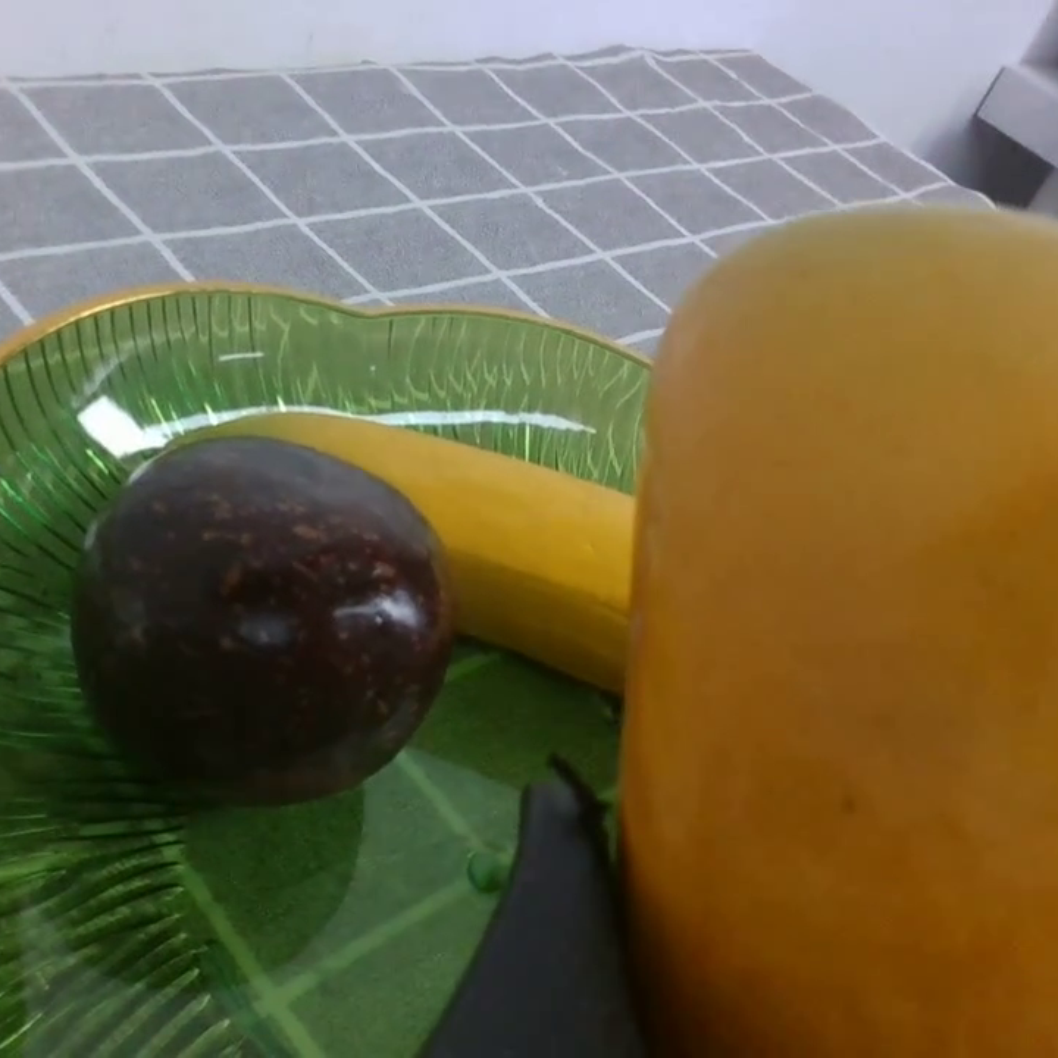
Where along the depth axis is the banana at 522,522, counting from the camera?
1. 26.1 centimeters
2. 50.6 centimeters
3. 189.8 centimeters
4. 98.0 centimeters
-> 1
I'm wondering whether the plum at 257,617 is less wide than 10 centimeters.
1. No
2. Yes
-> 2
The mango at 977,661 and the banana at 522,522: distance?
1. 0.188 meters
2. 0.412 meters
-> 1
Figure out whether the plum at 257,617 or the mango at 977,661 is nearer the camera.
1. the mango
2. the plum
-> 1
